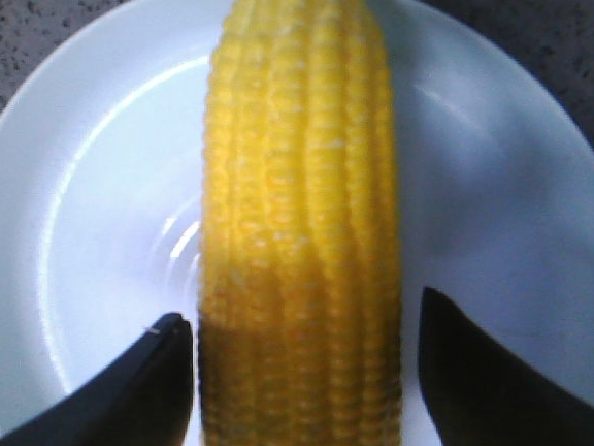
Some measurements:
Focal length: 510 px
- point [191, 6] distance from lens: 0.124 m
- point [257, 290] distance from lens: 0.101 m
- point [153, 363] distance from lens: 0.092 m
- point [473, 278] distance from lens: 0.140 m
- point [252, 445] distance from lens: 0.107 m
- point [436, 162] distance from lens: 0.136 m
